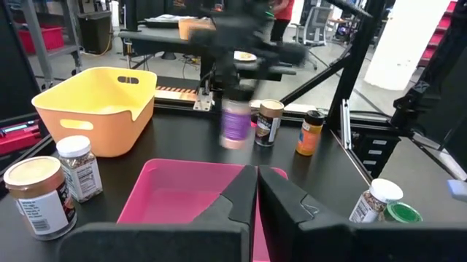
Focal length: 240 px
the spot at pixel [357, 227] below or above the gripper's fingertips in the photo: Below
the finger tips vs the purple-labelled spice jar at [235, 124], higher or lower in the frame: Lower
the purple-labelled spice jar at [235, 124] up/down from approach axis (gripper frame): Down: 6.7 centimeters
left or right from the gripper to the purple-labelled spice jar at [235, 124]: Left
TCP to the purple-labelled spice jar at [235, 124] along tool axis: 28.4 centimeters
